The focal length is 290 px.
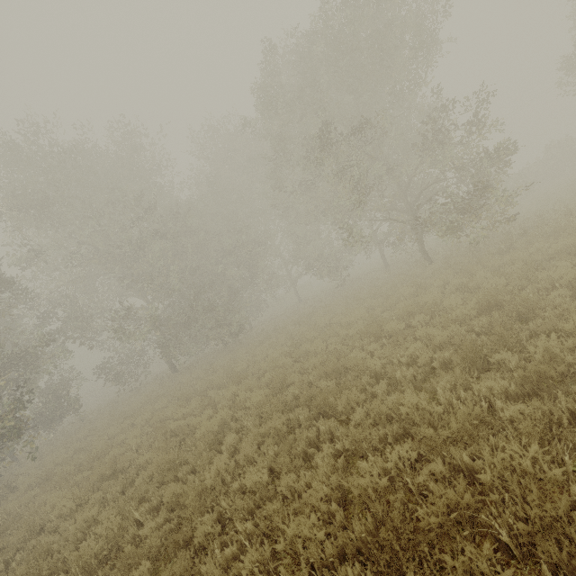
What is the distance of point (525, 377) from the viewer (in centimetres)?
420

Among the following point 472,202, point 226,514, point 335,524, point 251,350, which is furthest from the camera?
point 251,350

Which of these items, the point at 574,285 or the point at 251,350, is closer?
the point at 574,285

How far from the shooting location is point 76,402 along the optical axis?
1844 centimetres

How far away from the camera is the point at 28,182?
15.8 meters

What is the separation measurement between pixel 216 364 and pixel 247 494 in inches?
527

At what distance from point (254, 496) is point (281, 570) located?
1521 millimetres

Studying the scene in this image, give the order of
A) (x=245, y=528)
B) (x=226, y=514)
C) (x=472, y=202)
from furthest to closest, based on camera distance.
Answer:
1. (x=472, y=202)
2. (x=226, y=514)
3. (x=245, y=528)

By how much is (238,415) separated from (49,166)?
18050 mm

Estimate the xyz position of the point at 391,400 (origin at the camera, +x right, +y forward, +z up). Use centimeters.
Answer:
(190, 531, -207)

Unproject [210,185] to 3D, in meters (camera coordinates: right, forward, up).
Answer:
(-5.95, 22.02, 7.81)

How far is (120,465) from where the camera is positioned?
28.4 feet

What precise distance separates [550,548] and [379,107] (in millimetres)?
19328

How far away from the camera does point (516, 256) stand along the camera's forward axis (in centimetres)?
905

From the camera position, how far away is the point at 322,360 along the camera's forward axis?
9.11 metres

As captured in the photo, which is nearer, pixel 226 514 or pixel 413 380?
pixel 226 514

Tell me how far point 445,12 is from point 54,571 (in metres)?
21.9

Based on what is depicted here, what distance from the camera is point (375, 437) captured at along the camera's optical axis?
4.61 meters

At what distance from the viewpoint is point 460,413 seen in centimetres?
368

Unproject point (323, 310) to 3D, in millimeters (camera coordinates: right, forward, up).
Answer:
(2147, 17391, -1331)

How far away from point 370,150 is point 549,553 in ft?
40.8

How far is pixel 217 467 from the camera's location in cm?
585

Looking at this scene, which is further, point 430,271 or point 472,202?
point 430,271
